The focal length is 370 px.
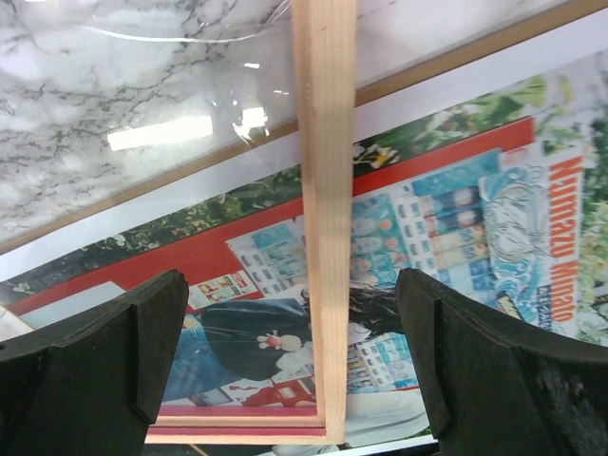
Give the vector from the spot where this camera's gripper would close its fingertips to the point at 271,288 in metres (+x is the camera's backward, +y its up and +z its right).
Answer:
(-0.060, -0.013, -0.014)

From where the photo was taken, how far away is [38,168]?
0.170 m

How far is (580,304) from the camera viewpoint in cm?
21.6

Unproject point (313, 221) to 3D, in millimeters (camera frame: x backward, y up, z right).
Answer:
(-180, 4, 3)

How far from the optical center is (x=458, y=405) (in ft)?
0.306

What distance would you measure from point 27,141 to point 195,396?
20.8 centimetres

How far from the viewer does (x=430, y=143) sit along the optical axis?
0.518 ft

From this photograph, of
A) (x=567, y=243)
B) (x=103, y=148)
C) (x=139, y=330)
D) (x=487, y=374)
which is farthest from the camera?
(x=567, y=243)

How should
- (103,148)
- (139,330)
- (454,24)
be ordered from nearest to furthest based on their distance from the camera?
1. (139,330)
2. (454,24)
3. (103,148)

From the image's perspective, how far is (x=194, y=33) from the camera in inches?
5.34

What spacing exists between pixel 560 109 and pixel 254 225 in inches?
5.56

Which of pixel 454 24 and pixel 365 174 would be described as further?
pixel 365 174

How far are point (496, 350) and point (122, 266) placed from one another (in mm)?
188

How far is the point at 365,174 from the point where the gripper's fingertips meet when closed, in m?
0.057

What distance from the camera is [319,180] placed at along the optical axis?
145 millimetres

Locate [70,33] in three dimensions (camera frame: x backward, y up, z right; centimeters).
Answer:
(-13.6, 7.2, -8.7)

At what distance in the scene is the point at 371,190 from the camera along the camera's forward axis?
0.171 m

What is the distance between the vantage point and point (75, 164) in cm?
16.9

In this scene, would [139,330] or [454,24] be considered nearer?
[139,330]

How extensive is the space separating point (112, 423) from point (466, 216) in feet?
0.533

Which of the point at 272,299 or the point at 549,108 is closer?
the point at 549,108

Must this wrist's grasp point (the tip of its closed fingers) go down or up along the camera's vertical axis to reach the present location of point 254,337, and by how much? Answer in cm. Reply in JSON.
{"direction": "down", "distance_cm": 4.9}

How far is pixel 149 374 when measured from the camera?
11.4 centimetres

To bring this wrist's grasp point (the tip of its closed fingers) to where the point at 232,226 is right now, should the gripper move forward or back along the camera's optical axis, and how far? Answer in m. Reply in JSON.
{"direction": "forward", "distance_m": 0.035}

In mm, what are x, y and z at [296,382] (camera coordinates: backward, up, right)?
(-267, -109, -7)

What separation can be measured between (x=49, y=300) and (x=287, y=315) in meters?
0.139

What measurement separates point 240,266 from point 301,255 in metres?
0.034
